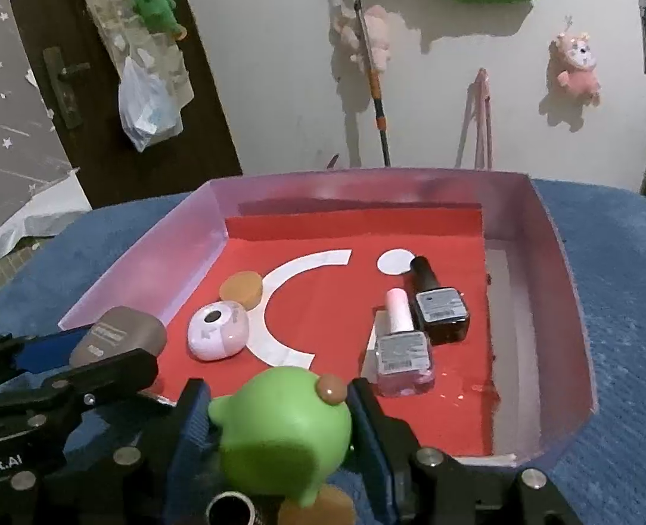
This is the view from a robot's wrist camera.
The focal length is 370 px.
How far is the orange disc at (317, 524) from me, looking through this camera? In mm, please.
136
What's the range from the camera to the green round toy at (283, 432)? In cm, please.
9.0
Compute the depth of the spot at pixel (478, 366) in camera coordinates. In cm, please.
20.9
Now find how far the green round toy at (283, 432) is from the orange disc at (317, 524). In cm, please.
8.8
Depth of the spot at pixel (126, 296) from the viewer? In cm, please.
27.0
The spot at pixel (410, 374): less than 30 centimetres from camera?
yes
